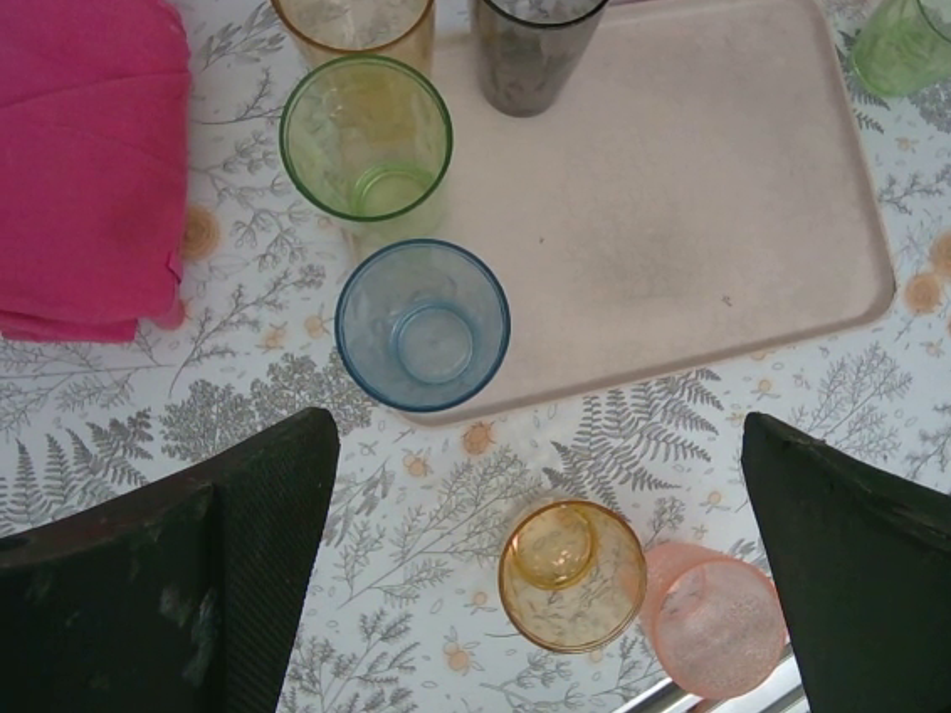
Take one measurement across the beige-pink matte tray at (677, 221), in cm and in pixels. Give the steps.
Real span ≈ 32.6 cm
Edges: (439, 235), (858, 138)
Span in the image = √((858 - 439)² + (235 - 138)²) = 430 px
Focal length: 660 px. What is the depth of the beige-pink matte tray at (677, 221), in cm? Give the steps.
Depth = focal length × real span / span in the image = 660 × 32.6 / 430 = 50.0 cm
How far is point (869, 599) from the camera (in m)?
0.092
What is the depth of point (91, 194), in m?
0.374
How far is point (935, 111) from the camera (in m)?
0.512
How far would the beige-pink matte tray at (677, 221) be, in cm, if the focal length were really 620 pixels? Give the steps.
Depth = focal length × real span / span in the image = 620 × 32.6 / 430 = 47.0 cm
